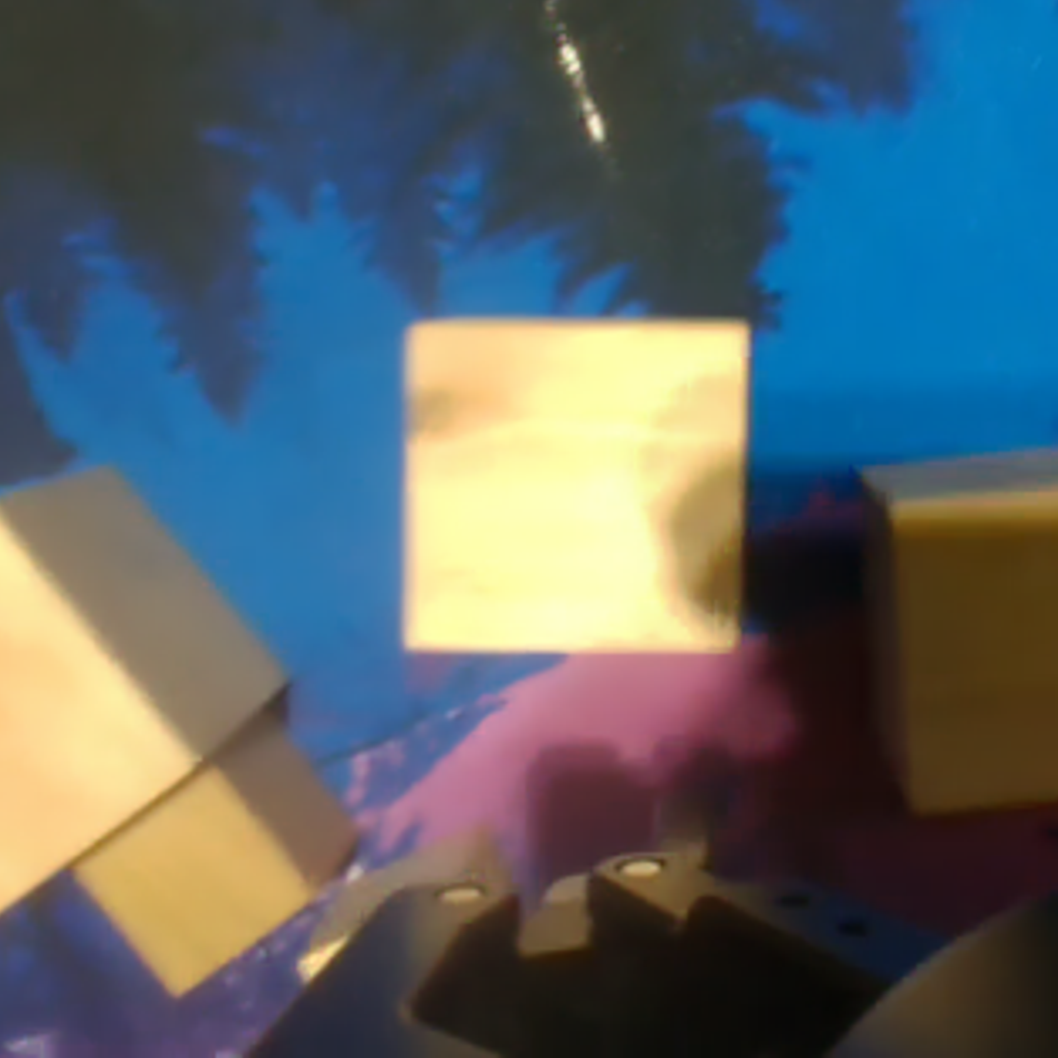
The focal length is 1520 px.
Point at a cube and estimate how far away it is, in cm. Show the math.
Position in the image: (577, 416)
Edge pixels: (406, 486), (742, 486)
Span in the image = 742 − 406 = 336 px
Physical span ≈ 5.0 cm
Distance = focal length × physical span ÷ span in the image = 1520 × 5.0 ÷ 336 = 22.6 cm
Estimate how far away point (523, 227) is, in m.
0.269
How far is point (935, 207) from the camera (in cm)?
27.0
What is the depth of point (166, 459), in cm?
27.3
